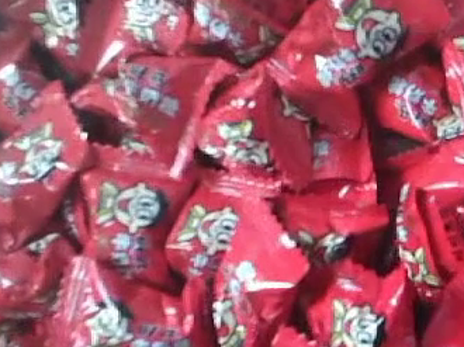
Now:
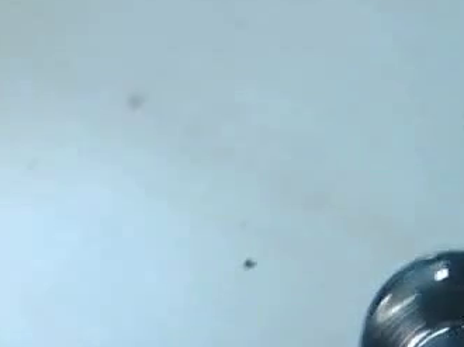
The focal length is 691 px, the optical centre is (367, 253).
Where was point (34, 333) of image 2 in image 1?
out of view
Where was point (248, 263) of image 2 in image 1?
out of view
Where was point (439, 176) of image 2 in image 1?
out of view
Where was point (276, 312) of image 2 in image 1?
out of view
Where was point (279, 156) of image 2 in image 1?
out of view
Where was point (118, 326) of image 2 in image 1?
out of view
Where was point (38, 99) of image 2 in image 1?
out of view
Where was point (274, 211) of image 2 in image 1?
out of view
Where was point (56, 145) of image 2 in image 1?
out of view
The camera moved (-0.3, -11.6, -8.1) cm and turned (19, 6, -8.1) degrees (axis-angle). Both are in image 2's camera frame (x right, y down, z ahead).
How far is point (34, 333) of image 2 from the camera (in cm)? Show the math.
Match in image 1: out of view, so can't triangulate
Estimated depth ≈ 31.8 cm
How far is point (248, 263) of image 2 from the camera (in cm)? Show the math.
Match in image 1: out of view, so can't triangulate
Estimated depth ≈ 31.8 cm
